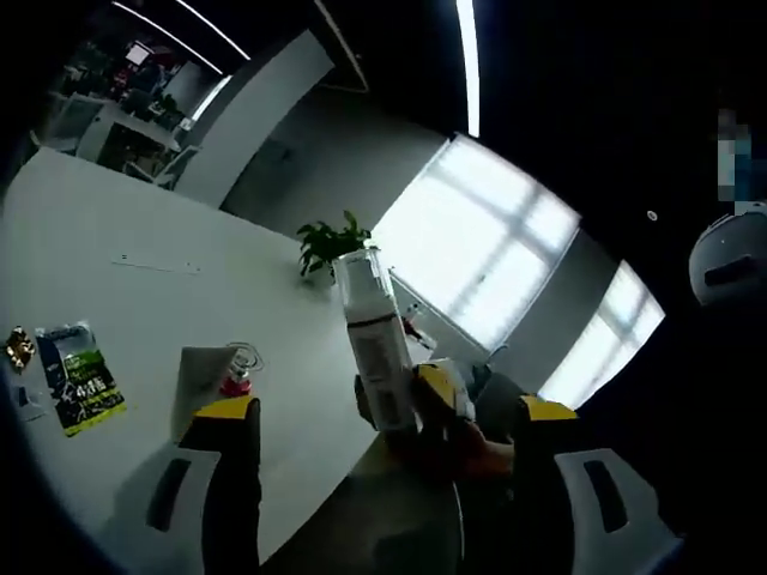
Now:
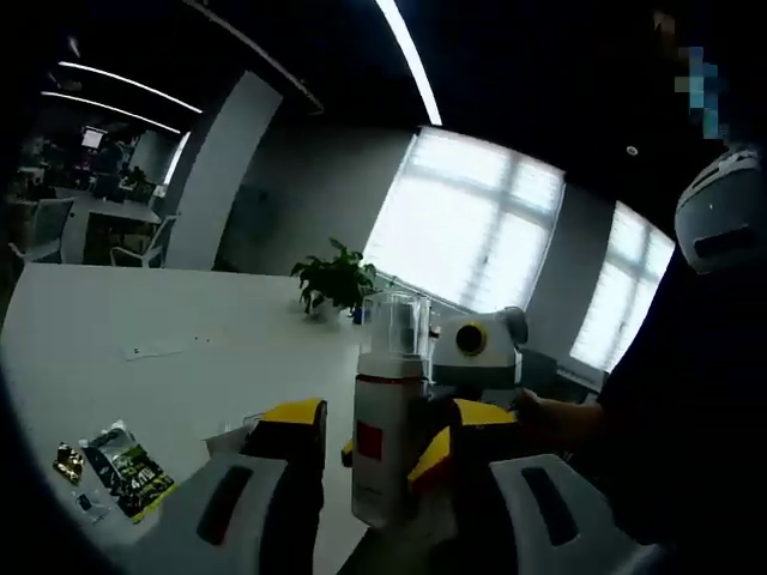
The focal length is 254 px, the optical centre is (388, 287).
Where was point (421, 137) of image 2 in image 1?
[454, 143]
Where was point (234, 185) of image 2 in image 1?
[260, 137]
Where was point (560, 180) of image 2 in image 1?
[574, 223]
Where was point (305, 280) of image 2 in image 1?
[307, 244]
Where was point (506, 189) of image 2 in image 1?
[520, 217]
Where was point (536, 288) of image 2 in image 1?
[523, 319]
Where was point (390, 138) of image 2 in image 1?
[423, 135]
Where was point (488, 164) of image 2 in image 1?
[511, 188]
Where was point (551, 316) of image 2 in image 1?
[531, 350]
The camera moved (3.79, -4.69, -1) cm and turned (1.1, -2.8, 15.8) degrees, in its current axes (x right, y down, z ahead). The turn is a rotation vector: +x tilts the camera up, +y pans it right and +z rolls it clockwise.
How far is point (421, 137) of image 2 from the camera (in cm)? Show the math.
In image 1: (454, 143)
Lens distortion: too large to triangulate
Estimated depth: about 258.2 cm
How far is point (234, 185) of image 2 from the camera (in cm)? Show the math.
In image 1: (260, 137)
Lens distortion: too large to triangulate
Estimated depth: about 250.4 cm
